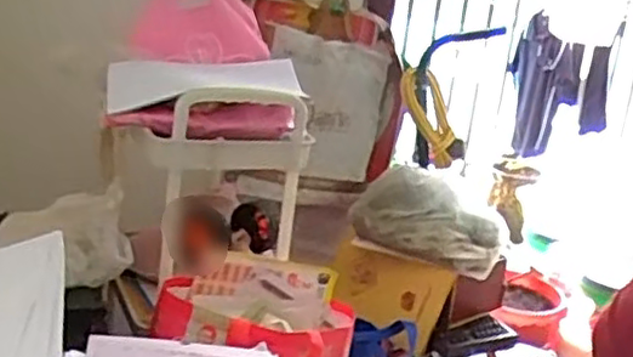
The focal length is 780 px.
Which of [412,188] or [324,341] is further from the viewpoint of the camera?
[412,188]

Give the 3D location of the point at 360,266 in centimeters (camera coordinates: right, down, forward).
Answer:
(9.3, 18.4, 163.5)

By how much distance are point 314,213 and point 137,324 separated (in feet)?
1.940

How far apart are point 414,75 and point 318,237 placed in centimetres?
42.9

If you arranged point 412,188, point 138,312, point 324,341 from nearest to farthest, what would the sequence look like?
1. point 324,341
2. point 138,312
3. point 412,188

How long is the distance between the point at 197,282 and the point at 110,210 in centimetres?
15.9

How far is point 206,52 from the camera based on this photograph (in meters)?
1.344

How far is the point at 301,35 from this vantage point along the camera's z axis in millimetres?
1638

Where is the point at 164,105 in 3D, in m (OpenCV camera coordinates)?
(-0.214, -0.104, 1.116)

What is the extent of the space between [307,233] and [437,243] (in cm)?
33.7

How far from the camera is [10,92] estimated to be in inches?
51.20

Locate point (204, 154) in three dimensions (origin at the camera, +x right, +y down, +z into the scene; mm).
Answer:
(-157, -34, 1107)

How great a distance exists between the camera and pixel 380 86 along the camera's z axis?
171.5 cm

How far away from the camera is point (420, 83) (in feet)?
5.359

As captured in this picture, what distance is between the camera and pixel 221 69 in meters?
1.298

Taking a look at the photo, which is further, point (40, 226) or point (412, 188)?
point (412, 188)

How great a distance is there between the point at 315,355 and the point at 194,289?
204 millimetres

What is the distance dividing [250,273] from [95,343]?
0.317 m

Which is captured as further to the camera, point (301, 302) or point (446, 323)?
point (446, 323)

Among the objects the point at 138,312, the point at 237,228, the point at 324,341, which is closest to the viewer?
the point at 324,341

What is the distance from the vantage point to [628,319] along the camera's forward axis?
0.308 metres

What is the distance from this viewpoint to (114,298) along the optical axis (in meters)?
1.207

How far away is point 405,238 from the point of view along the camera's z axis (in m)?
1.537
